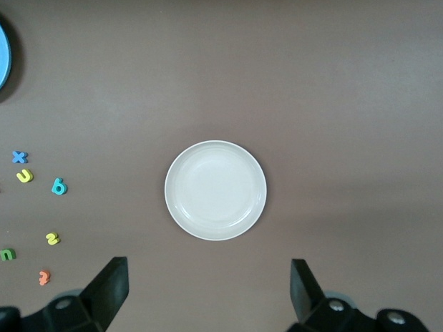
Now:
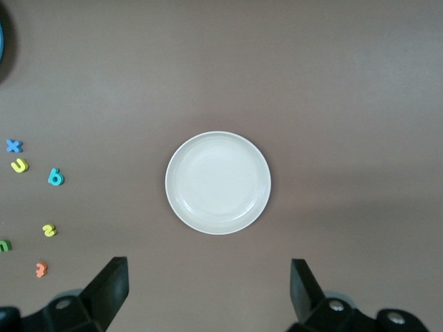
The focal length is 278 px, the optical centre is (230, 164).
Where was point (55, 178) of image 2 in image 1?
[58, 187]
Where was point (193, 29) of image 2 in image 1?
[190, 44]
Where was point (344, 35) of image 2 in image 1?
[334, 47]
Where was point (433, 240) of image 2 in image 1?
[427, 243]
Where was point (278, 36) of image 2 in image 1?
[271, 49]
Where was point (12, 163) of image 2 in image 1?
[17, 174]
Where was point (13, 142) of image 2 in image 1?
[19, 153]
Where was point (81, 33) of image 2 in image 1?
[84, 50]
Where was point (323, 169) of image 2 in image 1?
[317, 176]
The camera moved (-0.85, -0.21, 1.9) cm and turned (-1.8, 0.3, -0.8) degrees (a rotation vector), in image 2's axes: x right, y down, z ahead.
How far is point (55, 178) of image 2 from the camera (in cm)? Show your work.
Same point in image 1: (58, 187)
Lens distortion: small
With the camera's turn undone = (58, 187) rotated by (1.8, -0.3, 0.8) degrees = (56, 176)
Parallax in y = 176 - 178 = -2 px, too small to triangulate
Estimated depth ≈ 55.3 cm
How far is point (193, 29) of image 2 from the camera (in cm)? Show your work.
Same point in image 1: (190, 44)
Lens distortion: small
With the camera's turn undone = (190, 44) rotated by (1.8, -0.3, 0.8) degrees = (190, 33)
Parallax in y = 33 - 29 = 4 px, too small to triangulate
Estimated depth ≈ 50.3 cm
